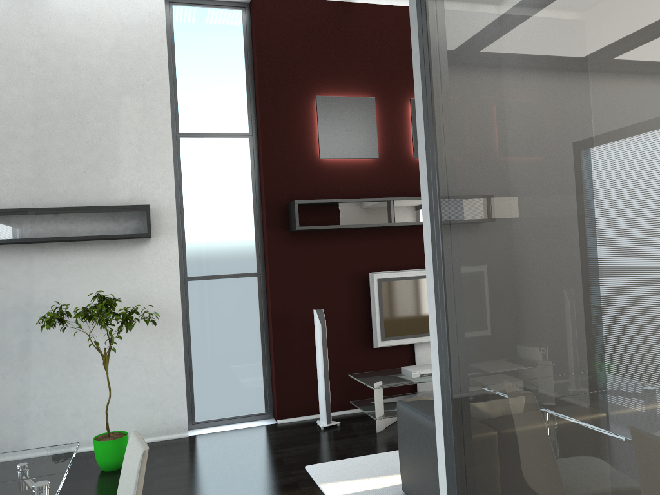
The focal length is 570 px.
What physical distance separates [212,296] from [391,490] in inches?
112

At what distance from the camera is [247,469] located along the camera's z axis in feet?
15.3

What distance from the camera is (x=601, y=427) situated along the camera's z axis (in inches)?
44.4

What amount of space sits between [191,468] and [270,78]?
12.8 feet

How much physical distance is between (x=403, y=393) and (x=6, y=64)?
5168 millimetres

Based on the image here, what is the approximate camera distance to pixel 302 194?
610 centimetres

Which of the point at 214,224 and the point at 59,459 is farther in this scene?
the point at 214,224

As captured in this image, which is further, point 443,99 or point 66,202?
point 66,202

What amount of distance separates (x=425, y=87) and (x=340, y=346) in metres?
4.68

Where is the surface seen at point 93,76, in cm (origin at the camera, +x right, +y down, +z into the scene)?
(-229, -166, 554)

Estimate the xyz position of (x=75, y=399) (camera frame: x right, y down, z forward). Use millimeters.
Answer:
(-2396, 1430, 5386)

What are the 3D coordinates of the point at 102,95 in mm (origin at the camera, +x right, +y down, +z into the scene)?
(-2213, -1480, 5551)

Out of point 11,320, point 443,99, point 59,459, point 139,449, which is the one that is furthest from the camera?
point 11,320

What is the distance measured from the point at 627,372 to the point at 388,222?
16.5ft

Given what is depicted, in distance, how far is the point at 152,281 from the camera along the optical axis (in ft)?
18.4

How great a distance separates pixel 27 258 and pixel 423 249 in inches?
159

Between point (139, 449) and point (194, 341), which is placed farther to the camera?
point (194, 341)

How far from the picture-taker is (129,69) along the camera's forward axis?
222 inches

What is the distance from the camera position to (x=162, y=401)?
18.4 feet

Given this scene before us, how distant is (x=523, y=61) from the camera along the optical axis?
1300 mm

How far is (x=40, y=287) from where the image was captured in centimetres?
533

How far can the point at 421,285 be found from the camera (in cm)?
625

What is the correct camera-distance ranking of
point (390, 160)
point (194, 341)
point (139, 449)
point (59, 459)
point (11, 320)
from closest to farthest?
point (139, 449), point (59, 459), point (11, 320), point (194, 341), point (390, 160)
